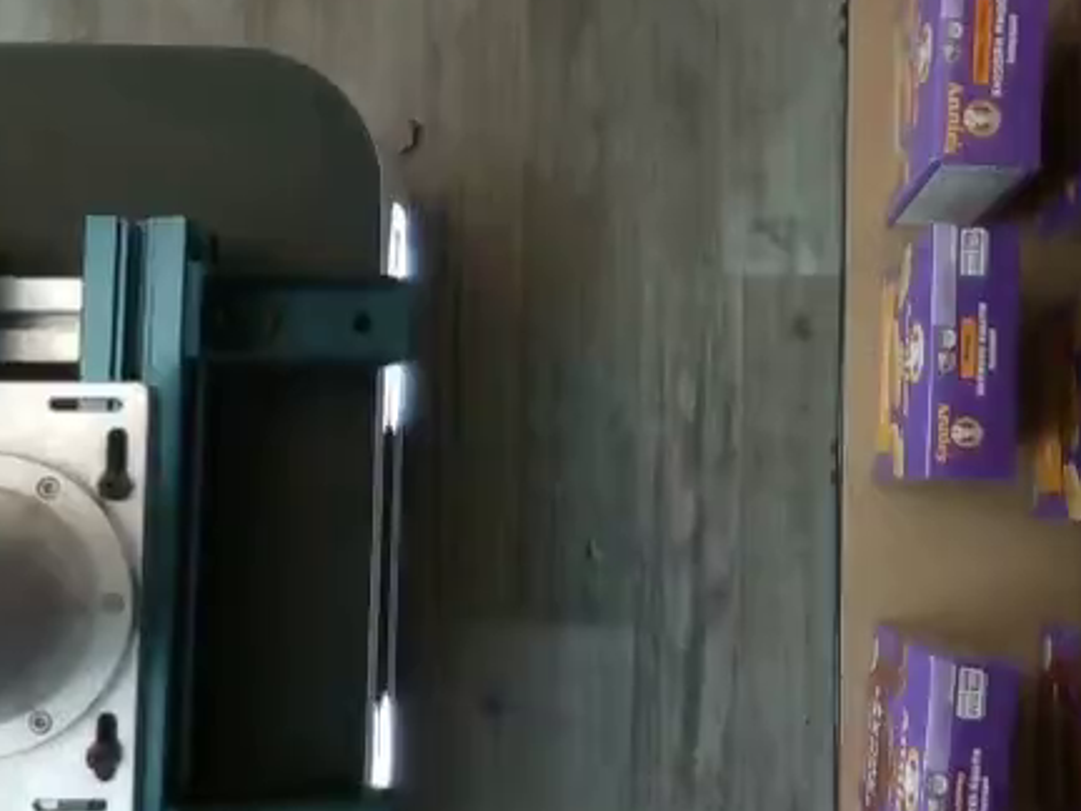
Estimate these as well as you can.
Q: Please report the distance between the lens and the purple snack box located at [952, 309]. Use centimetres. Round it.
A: 80 centimeters.
